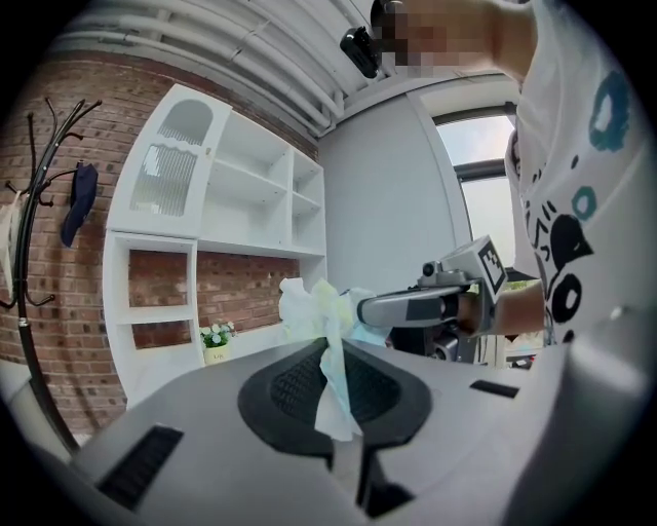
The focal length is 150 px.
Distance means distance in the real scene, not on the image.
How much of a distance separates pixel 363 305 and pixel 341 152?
158.9cm

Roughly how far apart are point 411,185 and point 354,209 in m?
0.464

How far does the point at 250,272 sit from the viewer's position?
0.880 meters

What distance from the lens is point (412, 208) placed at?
95.7 cm

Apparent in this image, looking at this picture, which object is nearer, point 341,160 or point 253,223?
point 253,223

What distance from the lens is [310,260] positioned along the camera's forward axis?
3.448ft

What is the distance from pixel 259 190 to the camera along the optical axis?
2.401ft

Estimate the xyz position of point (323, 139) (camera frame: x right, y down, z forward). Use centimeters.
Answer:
(-5.2, -134.3, 143.0)

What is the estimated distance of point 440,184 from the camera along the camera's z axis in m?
0.839

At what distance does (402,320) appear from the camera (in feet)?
0.429

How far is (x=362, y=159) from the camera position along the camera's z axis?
1168mm

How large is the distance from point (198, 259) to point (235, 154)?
0.636 metres

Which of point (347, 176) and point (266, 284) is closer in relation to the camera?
point (266, 284)

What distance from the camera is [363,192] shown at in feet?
3.820

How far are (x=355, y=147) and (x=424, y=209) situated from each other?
84.7cm

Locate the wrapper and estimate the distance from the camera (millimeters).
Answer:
(332,369), 94 millimeters

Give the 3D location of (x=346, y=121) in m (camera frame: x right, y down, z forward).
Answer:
(0.183, -1.450, 1.268)

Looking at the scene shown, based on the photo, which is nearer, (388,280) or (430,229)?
(430,229)
